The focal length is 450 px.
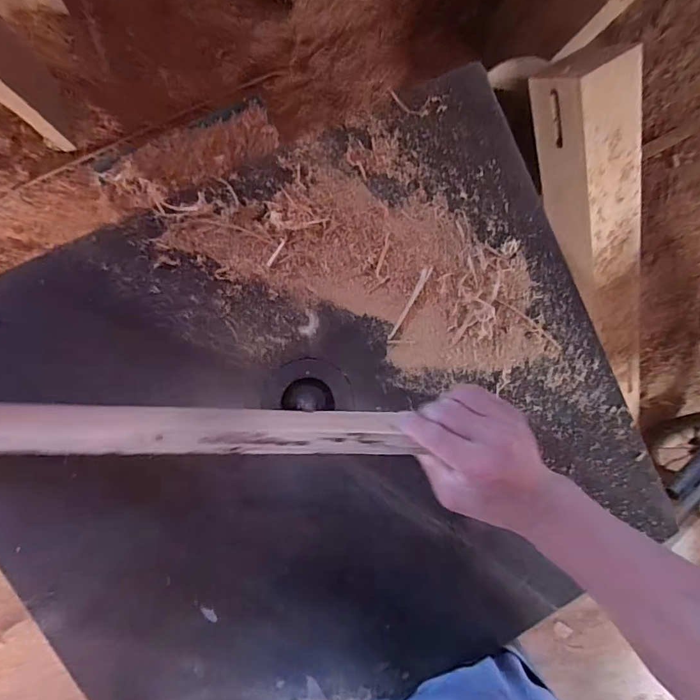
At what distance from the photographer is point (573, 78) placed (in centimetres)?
68.8

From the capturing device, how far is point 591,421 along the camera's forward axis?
1.627 ft

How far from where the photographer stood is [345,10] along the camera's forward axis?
108.1 cm

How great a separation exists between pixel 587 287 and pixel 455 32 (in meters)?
0.72

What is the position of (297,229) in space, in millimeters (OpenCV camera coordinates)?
(-50, -115, 431)

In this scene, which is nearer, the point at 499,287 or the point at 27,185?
the point at 499,287

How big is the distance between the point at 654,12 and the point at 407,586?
141.0 cm

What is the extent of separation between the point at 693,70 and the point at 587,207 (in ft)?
2.72

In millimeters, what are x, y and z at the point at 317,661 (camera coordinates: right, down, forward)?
(-33, 321, 469)

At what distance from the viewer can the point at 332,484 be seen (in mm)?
455

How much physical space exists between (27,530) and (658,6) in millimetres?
1587

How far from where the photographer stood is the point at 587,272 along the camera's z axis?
2.892ft

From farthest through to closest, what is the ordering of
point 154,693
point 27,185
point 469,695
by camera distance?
point 27,185
point 154,693
point 469,695

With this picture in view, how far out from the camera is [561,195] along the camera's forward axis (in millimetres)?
833

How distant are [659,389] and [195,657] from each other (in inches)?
55.07

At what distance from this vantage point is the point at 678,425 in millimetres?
1284

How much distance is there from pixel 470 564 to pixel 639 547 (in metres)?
0.20

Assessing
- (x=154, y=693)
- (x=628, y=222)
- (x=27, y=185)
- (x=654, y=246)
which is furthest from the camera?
(x=654, y=246)

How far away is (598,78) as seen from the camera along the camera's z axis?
670mm

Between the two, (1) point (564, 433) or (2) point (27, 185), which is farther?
(2) point (27, 185)

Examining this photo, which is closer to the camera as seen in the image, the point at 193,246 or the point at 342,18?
the point at 193,246

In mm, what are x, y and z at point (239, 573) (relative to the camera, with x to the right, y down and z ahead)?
(-109, 220, 451)

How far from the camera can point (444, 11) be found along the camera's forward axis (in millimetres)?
1091
